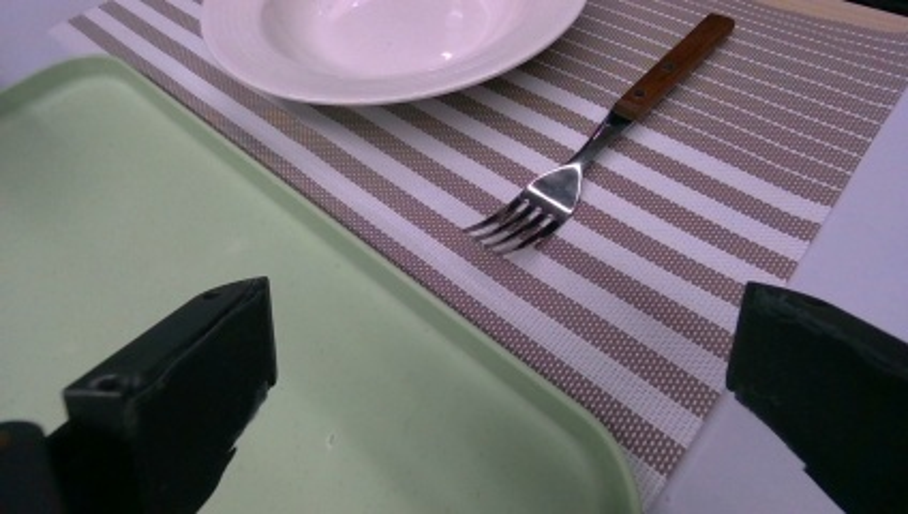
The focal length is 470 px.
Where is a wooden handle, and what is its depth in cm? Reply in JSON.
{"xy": [686, 56], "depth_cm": 23.7}
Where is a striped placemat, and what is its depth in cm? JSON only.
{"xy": [609, 305], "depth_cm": 17.7}
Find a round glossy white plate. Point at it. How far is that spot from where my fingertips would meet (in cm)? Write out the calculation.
Where the fingertips would meet: at (490, 284), depth ≈ 11.2 cm
Round glossy white plate: at (335, 52), depth ≈ 26.7 cm
Forward = object depth − fingertip depth = 26.7 − 11.2 = 15.5 cm
Right of the fingertips ≈ -7.7 cm
Down from the fingertips ≈ -12.4 cm
Distance = √(forward² + right² + down²) = √(15.5² + (-7.7)² + (-12.4)²) = 21.3 cm
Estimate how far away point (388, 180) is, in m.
0.220
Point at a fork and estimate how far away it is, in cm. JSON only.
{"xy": [534, 215], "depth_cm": 20.3}
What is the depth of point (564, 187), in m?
0.207
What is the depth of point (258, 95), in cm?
26.2
